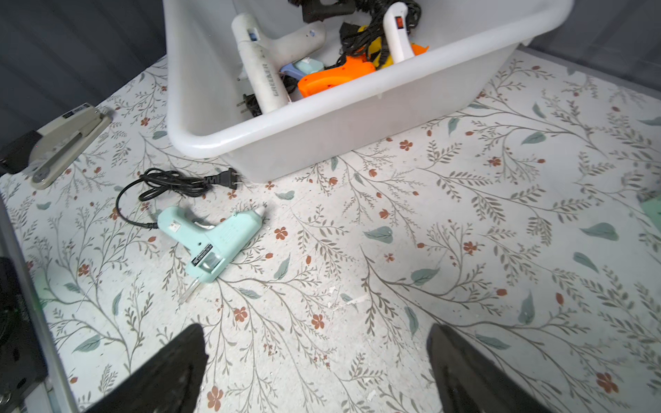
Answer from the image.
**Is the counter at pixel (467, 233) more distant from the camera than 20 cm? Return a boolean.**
true

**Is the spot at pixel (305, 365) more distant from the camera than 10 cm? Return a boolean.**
true

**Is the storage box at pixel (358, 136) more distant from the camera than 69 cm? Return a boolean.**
false

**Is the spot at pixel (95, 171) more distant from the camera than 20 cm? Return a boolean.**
true

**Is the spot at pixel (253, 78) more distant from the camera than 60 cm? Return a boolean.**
false

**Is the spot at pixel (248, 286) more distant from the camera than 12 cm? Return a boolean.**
true

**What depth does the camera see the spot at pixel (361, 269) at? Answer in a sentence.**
I'd estimate 26.8 cm.

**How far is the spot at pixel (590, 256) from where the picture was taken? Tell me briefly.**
About 25.1 cm.

